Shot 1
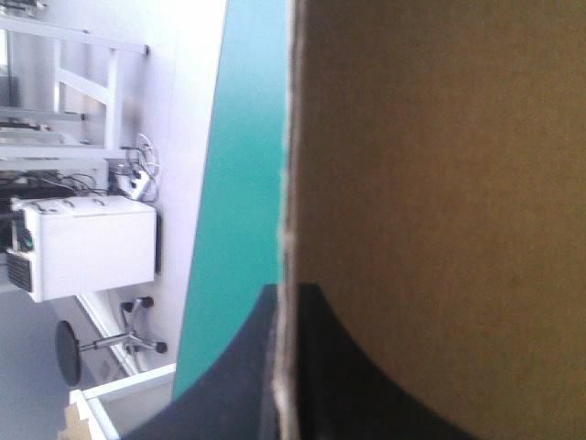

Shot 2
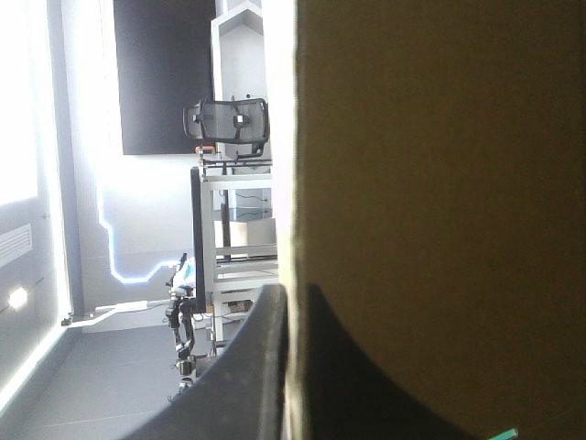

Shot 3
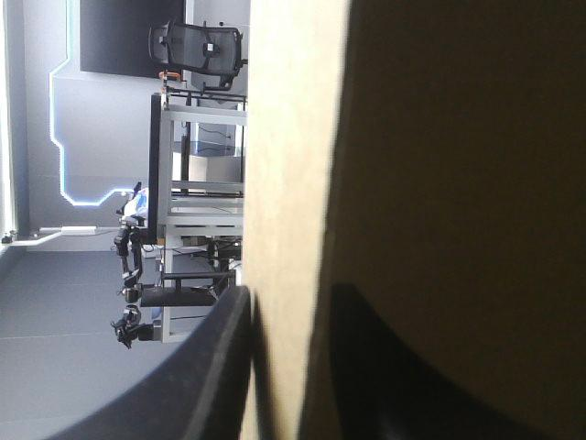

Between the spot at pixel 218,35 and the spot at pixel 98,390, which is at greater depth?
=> The spot at pixel 218,35
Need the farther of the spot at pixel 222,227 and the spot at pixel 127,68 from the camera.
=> The spot at pixel 127,68
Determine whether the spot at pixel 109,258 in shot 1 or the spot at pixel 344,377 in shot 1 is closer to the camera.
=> The spot at pixel 344,377 in shot 1
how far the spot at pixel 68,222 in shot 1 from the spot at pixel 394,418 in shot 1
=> Around 201.8 cm
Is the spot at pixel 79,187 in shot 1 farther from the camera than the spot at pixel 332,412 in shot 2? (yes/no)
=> Yes
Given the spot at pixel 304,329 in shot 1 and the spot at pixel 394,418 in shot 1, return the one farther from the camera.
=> The spot at pixel 304,329 in shot 1
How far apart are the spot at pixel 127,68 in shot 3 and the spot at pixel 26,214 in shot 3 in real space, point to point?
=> Around 173.1 cm
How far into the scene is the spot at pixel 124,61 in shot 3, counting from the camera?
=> Around 418.6 cm
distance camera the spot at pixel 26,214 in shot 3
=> Around 441.5 cm
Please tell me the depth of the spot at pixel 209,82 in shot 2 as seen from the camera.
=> Around 436.1 cm
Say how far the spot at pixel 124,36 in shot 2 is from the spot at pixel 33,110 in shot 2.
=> Around 107.7 cm
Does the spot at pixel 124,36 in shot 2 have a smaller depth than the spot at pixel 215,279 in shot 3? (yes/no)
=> No
